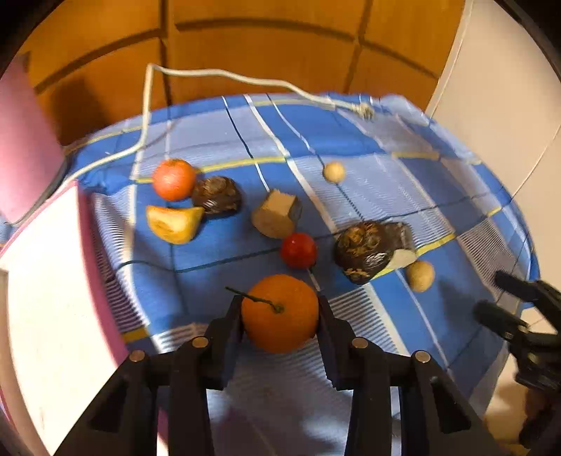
Input: Of the statements the tan ball is nearer or the large orange at (280, 312) is nearer, regarding closeness to the lens, which one holds?
Output: the large orange is nearer
Input: Which thirds line would the tan ball have to cross the centre of the frame to reach: left or right?
Output: left
Input: Poking the yellow wedge so it drifts toward the large orange at (280, 312): left or right side, as the camera sees it?
Output: left
Input: If this photo were rotated 360 degrees, which side would the yellow wedge be on, left or right?
Output: left
Input: Would the tan ball have to move rightward in the image to sit directly above or below the red tomato at (297, 250)?
Output: no
